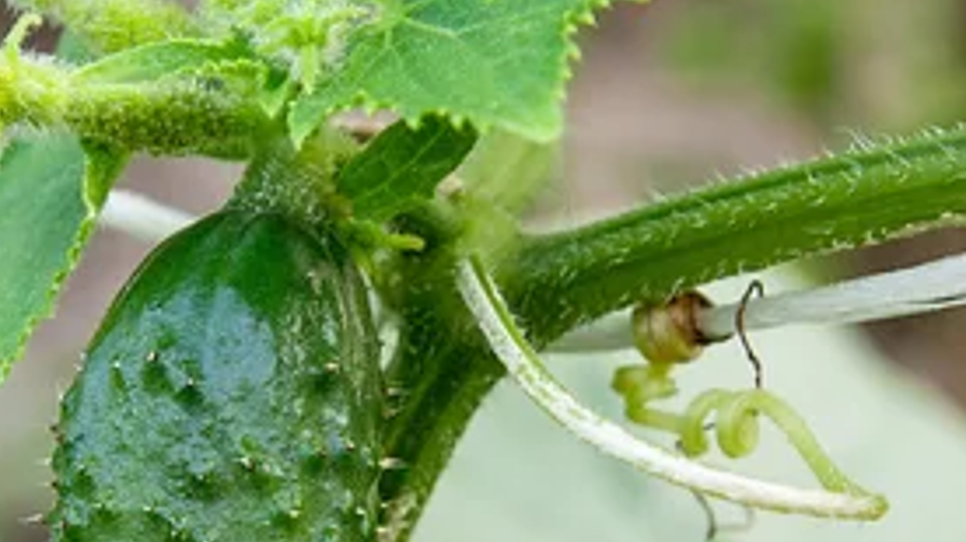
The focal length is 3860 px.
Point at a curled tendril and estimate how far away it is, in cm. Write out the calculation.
Location: (729, 424)
Opposite edges: (614, 379), (883, 505)
Span in the image = √((883 - 614)² + (505 - 379)²) = 297 px
Actual span ≈ 3.2 cm
Distance from the camera = focal length × actual span / span in the image = 3860 × 3.2 / 297 = 41.6 cm
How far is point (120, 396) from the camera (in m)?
0.380
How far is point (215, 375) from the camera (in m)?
0.378
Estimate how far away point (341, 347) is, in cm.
38.3
